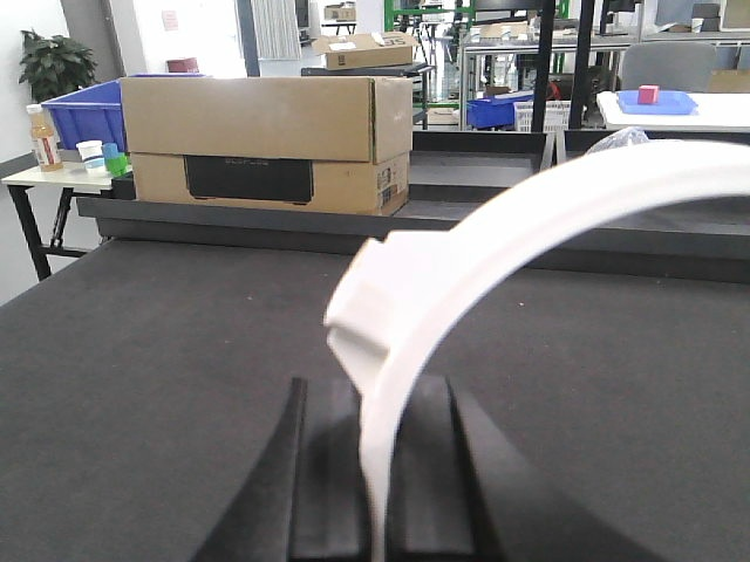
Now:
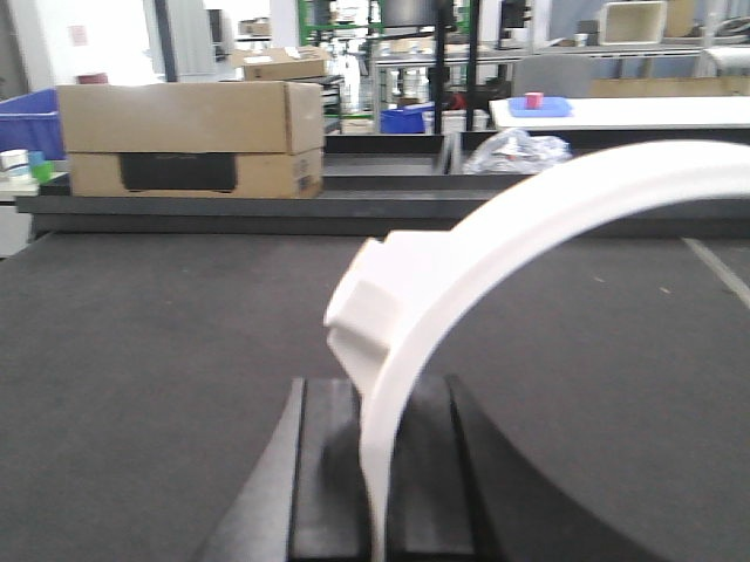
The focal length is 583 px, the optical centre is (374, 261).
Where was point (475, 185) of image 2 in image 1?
hidden
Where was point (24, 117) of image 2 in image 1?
[100, 107]
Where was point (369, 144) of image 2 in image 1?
[460, 143]
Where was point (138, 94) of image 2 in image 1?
[208, 89]
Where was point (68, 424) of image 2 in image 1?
[94, 506]
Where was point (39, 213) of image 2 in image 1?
[101, 217]
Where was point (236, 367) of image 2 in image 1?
hidden
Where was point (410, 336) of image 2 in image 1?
moved
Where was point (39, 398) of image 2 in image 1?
[67, 463]
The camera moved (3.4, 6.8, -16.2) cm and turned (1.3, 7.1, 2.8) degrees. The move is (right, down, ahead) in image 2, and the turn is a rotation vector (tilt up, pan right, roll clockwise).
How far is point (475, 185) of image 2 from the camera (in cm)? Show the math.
In image 1: hidden, so can't triangulate
Depth ≈ 127.0 cm
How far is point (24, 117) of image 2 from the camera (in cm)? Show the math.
In image 1: (100, 107)
Lens distortion: small
Corrected for the turn = (100, 107) rotated by (-1.3, -7.1, -2.8) degrees = (0, 127)
Parallax in x = 0 - 24 = -24 px
Pixels from centre = 0 - 374 = -374 px
Depth = (focal length · move right - pixels from centre · move ahead) / parallax = (583 · 3.4 - (-374) · (-16.2)) / (-24) = (1982.2 - 6058.8) / (-24) = -4076.6 / (-24) = 169.9 cm
